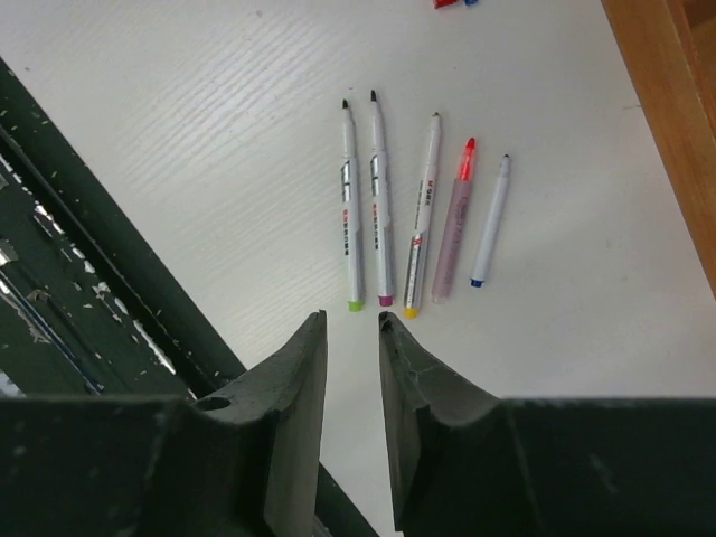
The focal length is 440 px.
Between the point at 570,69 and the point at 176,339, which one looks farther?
the point at 176,339

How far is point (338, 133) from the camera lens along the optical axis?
0.27 meters

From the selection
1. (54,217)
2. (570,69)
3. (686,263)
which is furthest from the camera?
(54,217)

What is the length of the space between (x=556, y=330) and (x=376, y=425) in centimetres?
14.3

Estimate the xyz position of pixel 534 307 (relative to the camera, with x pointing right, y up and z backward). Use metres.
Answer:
(0.117, -0.025, -0.288)

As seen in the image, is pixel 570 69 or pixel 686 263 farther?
pixel 686 263

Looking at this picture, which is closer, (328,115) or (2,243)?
(328,115)

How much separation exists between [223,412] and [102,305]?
0.950 feet

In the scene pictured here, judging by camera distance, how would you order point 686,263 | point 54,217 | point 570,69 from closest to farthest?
point 570,69 → point 686,263 → point 54,217

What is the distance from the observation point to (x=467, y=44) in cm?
25.3

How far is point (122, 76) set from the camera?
0.892 feet

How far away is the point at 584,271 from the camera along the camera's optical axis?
281mm

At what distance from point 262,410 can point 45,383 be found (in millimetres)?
341

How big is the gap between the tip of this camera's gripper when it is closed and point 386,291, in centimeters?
13.6

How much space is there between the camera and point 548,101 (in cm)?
25.8

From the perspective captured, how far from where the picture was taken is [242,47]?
26.3cm

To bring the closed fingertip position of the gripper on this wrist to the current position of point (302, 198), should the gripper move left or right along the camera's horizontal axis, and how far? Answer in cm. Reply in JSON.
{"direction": "left", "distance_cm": 3.4}

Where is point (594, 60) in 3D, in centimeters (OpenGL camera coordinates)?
(13.8, 12.1, -25.1)

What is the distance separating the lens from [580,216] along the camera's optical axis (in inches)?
10.73

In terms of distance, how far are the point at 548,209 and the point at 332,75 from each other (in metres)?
0.16

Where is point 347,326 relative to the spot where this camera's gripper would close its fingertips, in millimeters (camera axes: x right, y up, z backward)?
(-5, -22, -152)

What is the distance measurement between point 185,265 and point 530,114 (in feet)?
0.80

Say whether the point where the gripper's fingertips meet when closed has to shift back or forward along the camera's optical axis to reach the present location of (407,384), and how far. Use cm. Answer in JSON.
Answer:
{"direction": "back", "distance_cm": 6.3}

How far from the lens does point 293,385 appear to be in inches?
3.36

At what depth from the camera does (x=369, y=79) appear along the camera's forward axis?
262mm

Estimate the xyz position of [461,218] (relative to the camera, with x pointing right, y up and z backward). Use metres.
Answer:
(0.064, 0.032, -0.270)

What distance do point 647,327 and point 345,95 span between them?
9.73 inches
